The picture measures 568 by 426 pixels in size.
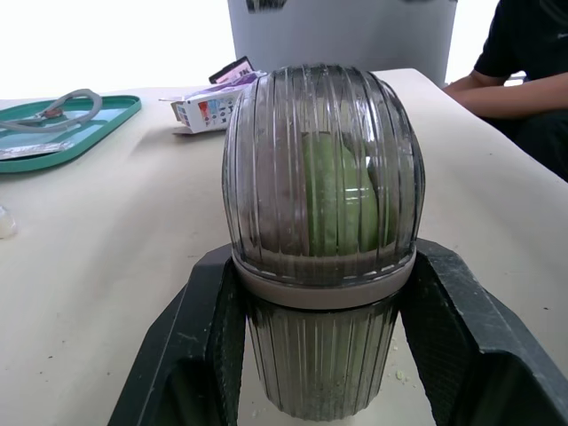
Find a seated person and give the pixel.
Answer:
(523, 81)

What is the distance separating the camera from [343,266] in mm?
66

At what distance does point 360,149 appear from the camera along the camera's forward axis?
0.211 feet

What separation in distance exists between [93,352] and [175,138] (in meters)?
0.265

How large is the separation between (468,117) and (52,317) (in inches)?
14.62

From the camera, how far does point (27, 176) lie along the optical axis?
1.050 feet

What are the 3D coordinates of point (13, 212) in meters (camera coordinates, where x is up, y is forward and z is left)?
(0.001, 0.263, 0.209)

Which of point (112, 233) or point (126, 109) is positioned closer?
point (112, 233)

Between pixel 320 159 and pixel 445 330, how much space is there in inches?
1.52

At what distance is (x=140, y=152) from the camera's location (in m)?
0.350

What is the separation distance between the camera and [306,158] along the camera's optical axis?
64 mm

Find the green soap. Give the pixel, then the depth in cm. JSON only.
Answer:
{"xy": [337, 200], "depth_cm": 6.3}

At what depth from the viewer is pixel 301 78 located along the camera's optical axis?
0.234 ft

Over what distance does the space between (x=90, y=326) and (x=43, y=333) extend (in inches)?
0.87

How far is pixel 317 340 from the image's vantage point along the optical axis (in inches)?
2.94

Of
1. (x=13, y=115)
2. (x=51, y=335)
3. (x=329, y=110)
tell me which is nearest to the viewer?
(x=329, y=110)

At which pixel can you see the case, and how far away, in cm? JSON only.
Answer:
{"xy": [325, 258], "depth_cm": 6.5}

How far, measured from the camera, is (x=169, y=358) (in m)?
0.058

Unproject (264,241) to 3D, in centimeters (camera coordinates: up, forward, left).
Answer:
(-0.5, 6.7, 0.4)

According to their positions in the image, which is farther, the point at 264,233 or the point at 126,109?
the point at 126,109
